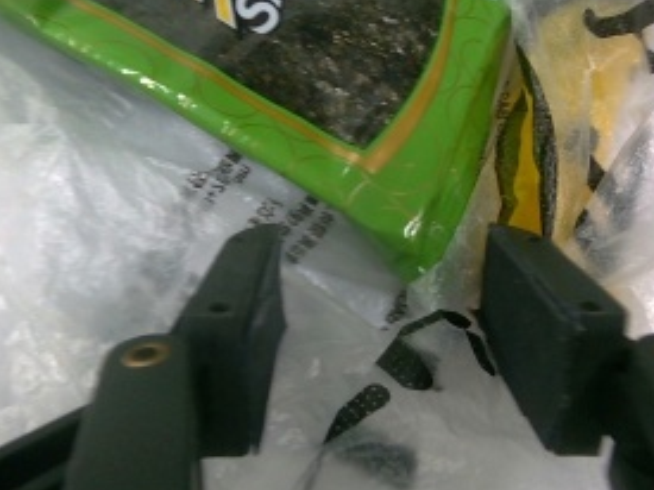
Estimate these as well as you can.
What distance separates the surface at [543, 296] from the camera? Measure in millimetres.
It's roughly 72 mm from the lens.

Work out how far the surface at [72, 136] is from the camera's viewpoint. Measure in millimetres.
Around 100 mm.

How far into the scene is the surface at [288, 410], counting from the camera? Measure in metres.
Somewhere near 0.097 m.

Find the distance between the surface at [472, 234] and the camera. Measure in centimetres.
9.6 cm, roughly.

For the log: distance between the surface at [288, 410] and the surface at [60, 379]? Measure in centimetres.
~4.0 cm

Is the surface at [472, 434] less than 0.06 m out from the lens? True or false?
False.

